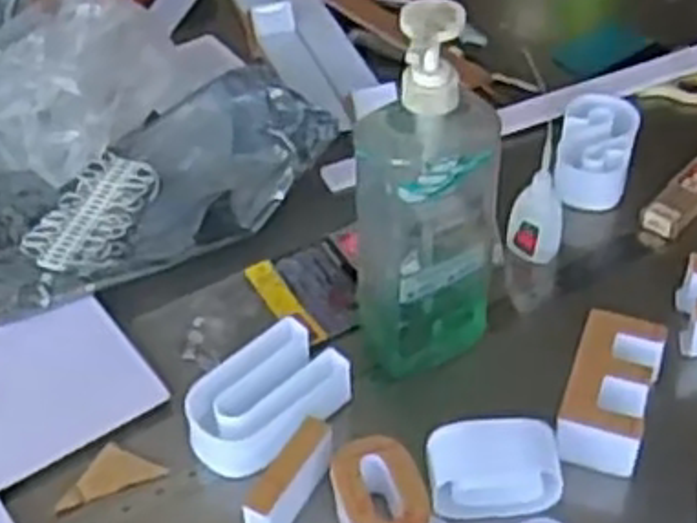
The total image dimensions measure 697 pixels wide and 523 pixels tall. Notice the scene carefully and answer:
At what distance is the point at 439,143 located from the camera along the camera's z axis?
73.0 centimetres

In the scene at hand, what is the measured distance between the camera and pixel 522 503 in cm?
74.6

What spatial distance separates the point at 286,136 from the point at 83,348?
0.795 ft

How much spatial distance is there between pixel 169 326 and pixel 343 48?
348 mm

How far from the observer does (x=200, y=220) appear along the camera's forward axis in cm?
96.7

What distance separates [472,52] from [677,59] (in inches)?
7.90

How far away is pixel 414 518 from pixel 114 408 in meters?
0.239

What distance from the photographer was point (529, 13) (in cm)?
132.1

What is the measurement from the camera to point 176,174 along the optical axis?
1.007m

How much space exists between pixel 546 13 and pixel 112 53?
0.556 m

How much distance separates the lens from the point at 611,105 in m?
1.027

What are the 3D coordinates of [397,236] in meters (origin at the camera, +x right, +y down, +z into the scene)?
(0.033, -0.016, 0.755)

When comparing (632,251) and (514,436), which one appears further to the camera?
(632,251)

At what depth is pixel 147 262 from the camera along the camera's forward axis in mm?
925

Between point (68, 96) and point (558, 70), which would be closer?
point (68, 96)

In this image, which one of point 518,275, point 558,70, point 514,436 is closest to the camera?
point 514,436

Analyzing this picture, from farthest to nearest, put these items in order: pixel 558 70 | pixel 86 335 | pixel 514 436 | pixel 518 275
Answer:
pixel 558 70 > pixel 518 275 > pixel 86 335 > pixel 514 436

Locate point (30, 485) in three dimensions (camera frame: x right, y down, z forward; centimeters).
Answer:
(-21.6, 15.2, 78.2)

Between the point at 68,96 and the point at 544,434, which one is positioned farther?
the point at 68,96

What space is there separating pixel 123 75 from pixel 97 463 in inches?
13.63

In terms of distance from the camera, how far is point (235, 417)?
2.587ft

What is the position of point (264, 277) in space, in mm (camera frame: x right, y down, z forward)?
(-67, 13, 920)

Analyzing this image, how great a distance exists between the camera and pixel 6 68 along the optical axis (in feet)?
3.011
